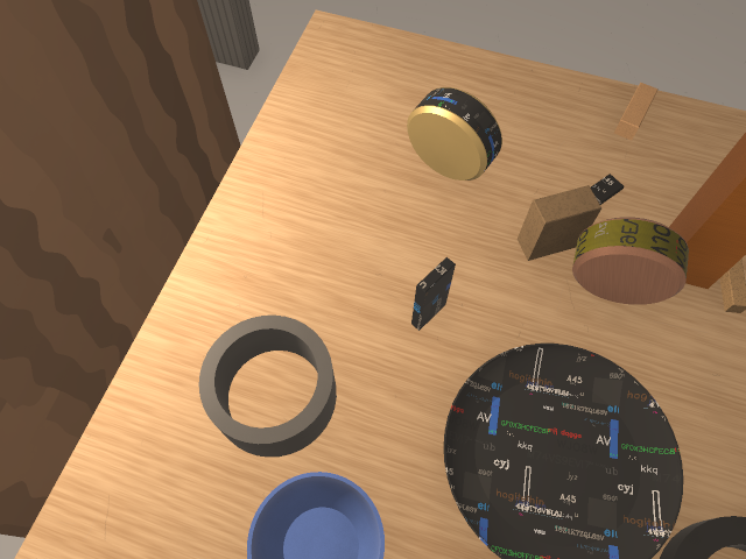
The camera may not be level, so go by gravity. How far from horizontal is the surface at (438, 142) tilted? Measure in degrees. around 90°
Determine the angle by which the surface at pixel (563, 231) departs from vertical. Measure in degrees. around 0°
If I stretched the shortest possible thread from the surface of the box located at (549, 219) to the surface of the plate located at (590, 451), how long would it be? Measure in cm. around 8.5 cm
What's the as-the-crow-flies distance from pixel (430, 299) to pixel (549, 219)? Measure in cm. around 11.8 cm
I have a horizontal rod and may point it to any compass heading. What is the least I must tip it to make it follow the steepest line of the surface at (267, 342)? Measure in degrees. around 90°
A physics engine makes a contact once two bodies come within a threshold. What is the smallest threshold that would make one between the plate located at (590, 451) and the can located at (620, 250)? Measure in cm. around 5.7 cm
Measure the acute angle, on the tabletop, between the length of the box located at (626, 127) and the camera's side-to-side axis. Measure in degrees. around 59°
